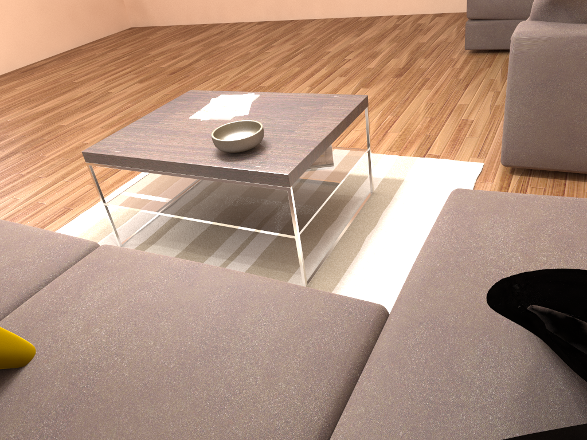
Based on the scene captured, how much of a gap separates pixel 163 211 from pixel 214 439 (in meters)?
1.57

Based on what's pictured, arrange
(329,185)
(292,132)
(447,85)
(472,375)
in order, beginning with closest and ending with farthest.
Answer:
(472,375) → (292,132) → (329,185) → (447,85)

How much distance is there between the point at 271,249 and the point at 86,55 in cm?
598

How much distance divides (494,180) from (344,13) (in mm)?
4917

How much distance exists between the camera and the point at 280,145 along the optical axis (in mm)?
2125

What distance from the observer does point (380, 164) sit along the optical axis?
307 centimetres

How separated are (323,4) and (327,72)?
2609 millimetres

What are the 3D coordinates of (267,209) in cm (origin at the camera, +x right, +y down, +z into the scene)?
(-11, -4, 227)

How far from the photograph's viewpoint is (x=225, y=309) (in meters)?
1.27

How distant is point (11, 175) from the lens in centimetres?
376

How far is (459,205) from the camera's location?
159 cm

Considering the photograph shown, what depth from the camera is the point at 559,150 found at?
2547 millimetres

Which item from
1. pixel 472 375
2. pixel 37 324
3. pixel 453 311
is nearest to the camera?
pixel 472 375

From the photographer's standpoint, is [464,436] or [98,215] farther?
[98,215]

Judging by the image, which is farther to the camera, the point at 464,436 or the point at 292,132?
the point at 292,132

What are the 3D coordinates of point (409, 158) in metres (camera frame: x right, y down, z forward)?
(0.70, -0.37, 3.08)

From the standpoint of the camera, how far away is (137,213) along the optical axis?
9.70 feet

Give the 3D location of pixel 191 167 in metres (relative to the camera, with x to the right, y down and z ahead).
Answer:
(-0.42, -0.22, 2.11)

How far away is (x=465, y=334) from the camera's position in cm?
109

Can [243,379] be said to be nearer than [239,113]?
Yes

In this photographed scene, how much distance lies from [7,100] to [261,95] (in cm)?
424

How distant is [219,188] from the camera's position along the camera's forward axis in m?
2.51

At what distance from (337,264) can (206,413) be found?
1.34m
